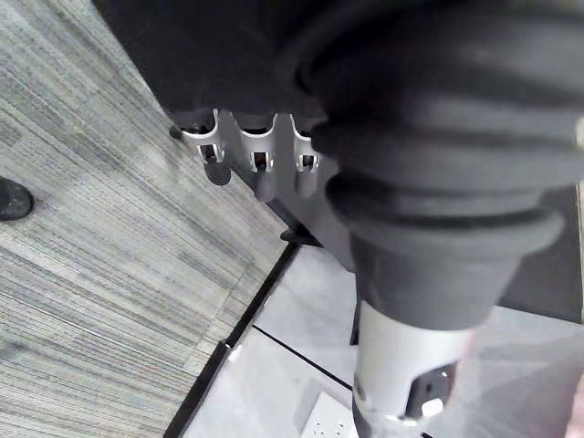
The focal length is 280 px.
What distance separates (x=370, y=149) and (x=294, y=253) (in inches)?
28.97

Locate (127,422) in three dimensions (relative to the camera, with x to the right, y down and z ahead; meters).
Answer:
(-0.375, 0.426, 0.610)

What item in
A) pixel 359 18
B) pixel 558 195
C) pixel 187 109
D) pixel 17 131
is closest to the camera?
pixel 359 18

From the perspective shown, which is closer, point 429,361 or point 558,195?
point 429,361

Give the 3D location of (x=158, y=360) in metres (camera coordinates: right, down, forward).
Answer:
(-0.320, 0.302, 0.637)

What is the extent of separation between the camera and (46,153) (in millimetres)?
480

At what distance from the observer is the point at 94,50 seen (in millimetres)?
507

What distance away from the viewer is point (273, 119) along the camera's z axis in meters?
0.139

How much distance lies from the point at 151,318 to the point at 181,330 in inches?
3.03

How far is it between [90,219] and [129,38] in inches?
23.00

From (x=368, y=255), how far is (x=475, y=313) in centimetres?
2.9

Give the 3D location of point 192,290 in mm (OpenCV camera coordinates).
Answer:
(-256, 149, 667)

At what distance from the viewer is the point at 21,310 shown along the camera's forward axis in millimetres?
479

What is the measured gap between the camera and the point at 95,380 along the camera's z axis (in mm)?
561

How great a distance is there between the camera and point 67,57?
48.4 cm

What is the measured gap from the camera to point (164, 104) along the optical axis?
92mm

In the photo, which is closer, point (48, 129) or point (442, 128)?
point (442, 128)

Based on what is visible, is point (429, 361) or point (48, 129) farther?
point (48, 129)

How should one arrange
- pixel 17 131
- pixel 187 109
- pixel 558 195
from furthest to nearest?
pixel 17 131
pixel 558 195
pixel 187 109

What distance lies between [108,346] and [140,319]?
0.237 feet

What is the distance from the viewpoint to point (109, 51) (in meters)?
0.522

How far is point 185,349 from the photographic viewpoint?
2.209ft

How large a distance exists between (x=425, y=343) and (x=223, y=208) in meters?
0.672
